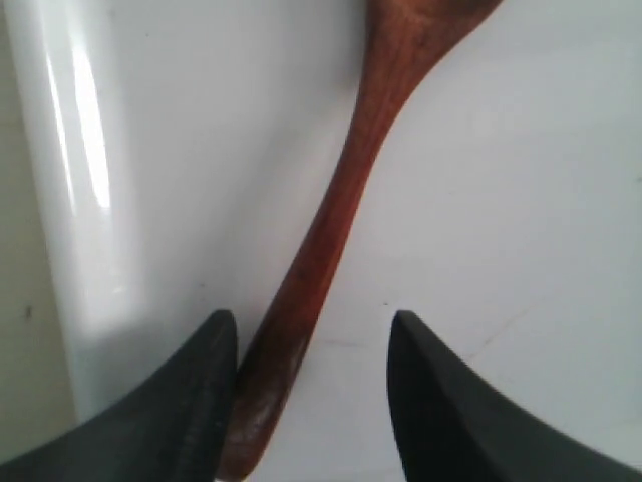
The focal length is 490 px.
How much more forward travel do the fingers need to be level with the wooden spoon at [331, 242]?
Approx. 7 millimeters
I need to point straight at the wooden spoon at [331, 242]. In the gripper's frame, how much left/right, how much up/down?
4 millimeters right, 26 millimeters up
